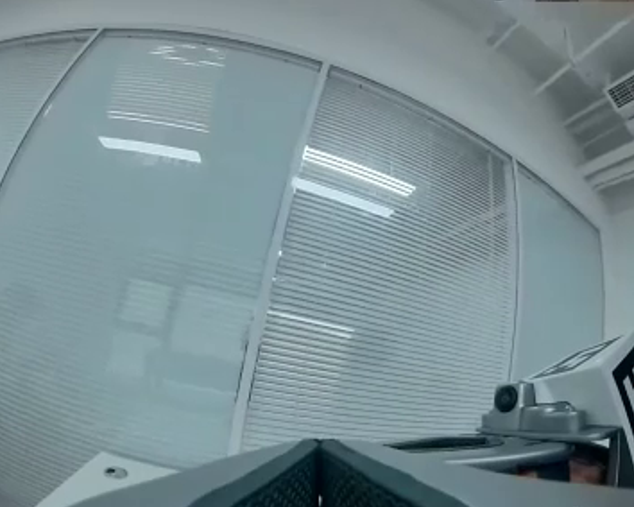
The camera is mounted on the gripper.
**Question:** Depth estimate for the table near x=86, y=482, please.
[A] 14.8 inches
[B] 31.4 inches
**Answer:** [A]

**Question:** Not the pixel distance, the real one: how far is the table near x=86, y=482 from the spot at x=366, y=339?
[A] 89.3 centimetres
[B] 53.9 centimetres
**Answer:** [A]

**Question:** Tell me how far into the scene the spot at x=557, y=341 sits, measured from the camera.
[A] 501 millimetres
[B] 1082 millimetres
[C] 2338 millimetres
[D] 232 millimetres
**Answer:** [B]

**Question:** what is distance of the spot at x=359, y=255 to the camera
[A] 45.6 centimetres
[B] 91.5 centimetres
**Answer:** [B]

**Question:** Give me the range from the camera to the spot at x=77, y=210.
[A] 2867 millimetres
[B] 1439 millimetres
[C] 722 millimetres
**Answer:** [C]

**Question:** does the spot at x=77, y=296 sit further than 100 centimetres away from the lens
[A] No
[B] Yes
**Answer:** [A]

